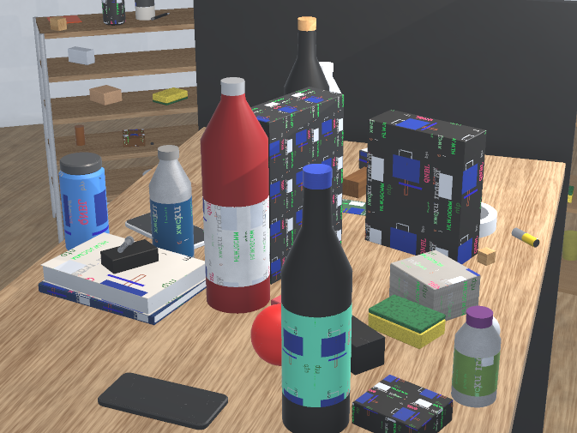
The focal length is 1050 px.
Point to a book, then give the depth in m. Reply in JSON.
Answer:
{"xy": [127, 285], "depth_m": 1.411}

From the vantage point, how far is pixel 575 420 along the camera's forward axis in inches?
95.79

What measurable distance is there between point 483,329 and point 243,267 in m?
0.355

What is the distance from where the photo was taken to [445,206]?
1.517m

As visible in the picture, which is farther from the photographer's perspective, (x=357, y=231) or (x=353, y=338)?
(x=357, y=231)

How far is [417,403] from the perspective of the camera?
1162 millimetres

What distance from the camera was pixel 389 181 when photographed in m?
1.566

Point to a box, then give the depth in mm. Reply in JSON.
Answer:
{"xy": [402, 411], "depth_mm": 1147}

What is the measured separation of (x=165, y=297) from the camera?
4.632ft

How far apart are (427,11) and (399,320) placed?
78.0 cm

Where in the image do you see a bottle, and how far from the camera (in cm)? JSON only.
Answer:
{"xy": [236, 205], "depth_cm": 135.4}

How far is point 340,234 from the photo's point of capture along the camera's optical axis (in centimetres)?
160.4

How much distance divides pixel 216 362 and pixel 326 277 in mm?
281

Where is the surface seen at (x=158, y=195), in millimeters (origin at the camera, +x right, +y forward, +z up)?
(-184, 1491, 30)

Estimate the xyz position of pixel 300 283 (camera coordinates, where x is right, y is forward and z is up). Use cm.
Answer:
(1.2, 108.4, -6.9)

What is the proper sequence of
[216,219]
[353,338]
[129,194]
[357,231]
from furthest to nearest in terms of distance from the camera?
[129,194]
[357,231]
[216,219]
[353,338]

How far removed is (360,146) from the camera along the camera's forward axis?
80.19 inches

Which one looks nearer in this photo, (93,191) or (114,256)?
(114,256)

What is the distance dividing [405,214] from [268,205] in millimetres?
264

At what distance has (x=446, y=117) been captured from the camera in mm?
1983
